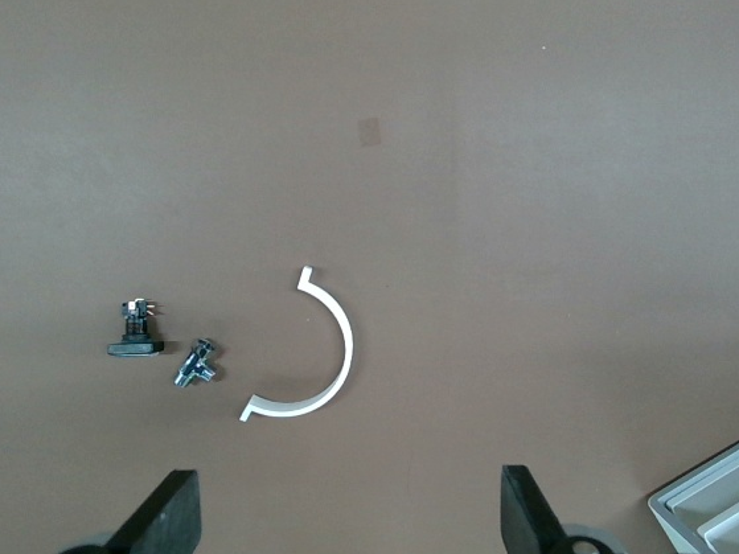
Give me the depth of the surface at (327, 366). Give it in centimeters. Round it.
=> around 61 cm
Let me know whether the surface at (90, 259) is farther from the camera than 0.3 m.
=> yes
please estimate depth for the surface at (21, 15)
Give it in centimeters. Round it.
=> around 56 cm
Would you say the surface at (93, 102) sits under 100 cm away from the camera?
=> yes
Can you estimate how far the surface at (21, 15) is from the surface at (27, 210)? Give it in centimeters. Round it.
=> around 21 cm
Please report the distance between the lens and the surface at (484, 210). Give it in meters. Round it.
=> around 0.58 m
